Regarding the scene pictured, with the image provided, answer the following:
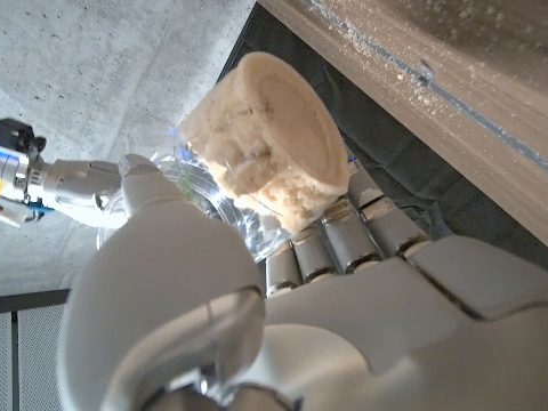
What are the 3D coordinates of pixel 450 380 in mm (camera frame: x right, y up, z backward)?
(34, -31, -48)

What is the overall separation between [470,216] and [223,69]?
91.2cm

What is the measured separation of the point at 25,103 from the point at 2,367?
3.144ft

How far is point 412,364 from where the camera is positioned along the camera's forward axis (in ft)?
0.17

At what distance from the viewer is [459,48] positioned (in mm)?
153

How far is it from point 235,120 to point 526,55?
13.6 cm

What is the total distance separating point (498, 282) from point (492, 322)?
1.0 cm

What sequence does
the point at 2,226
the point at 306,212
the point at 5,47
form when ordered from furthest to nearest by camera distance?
1. the point at 2,226
2. the point at 5,47
3. the point at 306,212

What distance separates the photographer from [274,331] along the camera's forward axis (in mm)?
60

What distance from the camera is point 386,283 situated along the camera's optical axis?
6.5 cm

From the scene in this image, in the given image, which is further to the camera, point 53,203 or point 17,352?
point 17,352

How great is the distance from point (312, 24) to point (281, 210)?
408 millimetres

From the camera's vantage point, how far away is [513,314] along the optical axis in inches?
1.99

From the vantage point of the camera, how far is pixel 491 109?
178mm

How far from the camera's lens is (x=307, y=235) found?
11.0cm

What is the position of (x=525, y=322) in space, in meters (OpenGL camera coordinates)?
(0.050, -0.021, -0.049)

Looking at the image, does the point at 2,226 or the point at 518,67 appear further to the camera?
the point at 2,226

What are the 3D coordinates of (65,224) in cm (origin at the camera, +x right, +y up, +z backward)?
(-89.2, -7.5, -109.9)

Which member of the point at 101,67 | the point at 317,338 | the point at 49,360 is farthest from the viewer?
the point at 49,360

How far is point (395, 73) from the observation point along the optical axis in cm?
28.4

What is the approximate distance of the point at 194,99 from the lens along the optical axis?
1021 millimetres

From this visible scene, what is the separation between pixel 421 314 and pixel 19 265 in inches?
61.44

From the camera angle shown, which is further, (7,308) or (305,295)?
(7,308)
